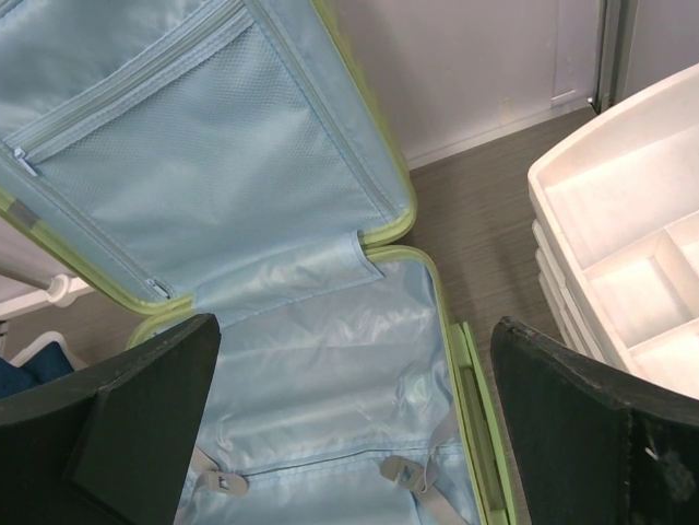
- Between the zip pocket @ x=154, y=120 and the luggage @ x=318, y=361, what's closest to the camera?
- the zip pocket
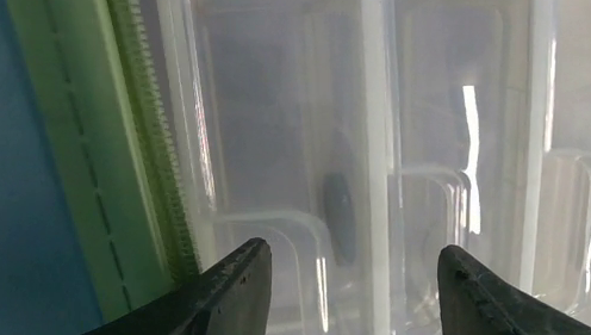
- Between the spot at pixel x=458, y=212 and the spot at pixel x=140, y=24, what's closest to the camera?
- the spot at pixel x=140, y=24
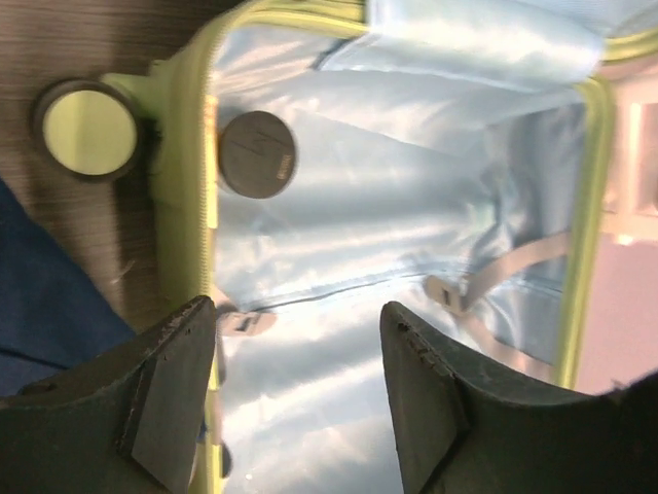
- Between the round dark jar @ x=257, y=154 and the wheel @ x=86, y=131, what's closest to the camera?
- the wheel
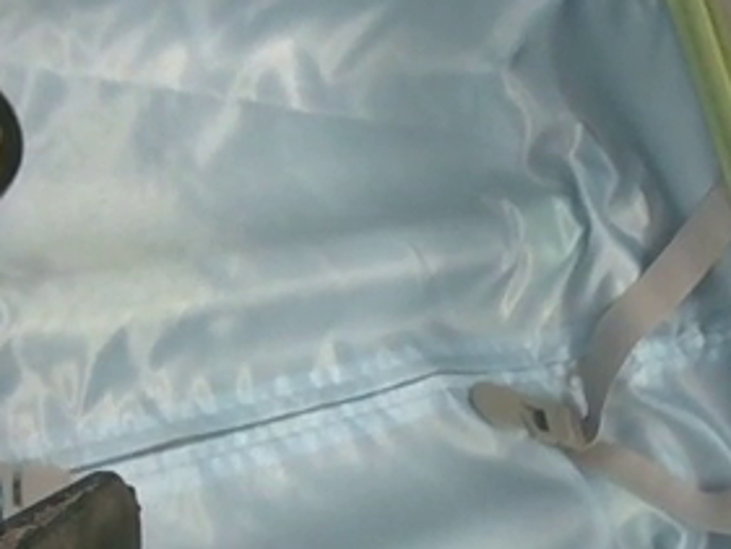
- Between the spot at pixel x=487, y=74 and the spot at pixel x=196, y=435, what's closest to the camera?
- the spot at pixel x=196, y=435
